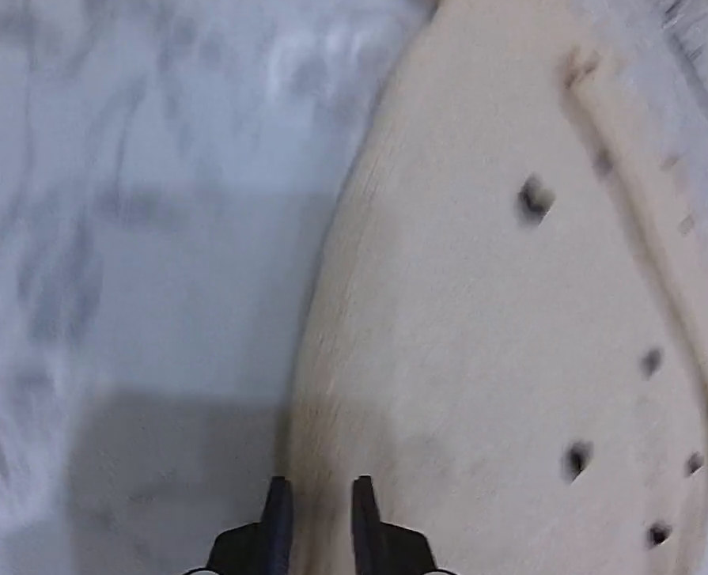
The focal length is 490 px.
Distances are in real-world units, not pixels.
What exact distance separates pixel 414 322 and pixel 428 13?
160 millimetres

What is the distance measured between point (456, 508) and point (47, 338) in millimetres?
125

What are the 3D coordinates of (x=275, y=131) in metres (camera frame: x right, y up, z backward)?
(-0.022, 0.046, -0.138)

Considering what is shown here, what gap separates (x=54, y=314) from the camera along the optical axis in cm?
9.1

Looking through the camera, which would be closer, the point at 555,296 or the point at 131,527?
the point at 131,527

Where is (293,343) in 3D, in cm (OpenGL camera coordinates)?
(-1.6, -1.4, -12.5)

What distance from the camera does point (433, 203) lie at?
0.17 meters

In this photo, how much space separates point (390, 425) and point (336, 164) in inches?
3.15

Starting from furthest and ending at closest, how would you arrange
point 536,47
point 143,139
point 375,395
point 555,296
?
point 536,47 > point 555,296 > point 375,395 > point 143,139

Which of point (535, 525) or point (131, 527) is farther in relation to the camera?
point (535, 525)

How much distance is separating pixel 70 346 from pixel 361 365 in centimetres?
7.6

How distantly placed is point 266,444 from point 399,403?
0.04 metres

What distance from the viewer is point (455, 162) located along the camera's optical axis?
182 millimetres

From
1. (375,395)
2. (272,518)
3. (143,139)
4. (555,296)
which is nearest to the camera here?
(272,518)

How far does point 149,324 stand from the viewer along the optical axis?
104 millimetres

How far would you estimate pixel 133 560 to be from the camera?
87mm

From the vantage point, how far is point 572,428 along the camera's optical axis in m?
0.19

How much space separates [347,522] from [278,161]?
10.1cm

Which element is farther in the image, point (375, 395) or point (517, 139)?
point (517, 139)

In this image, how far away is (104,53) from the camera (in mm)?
110

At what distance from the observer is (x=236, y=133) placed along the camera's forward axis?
0.425ft

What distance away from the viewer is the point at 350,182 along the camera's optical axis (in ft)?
0.49

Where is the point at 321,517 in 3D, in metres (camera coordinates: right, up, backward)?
(-0.008, -0.058, -0.114)
